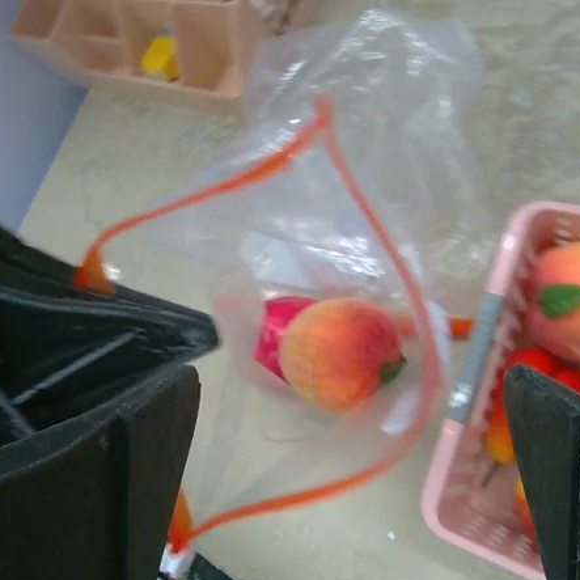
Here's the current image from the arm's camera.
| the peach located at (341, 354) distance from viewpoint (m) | 0.290 |
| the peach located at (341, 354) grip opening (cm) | 7.0 |
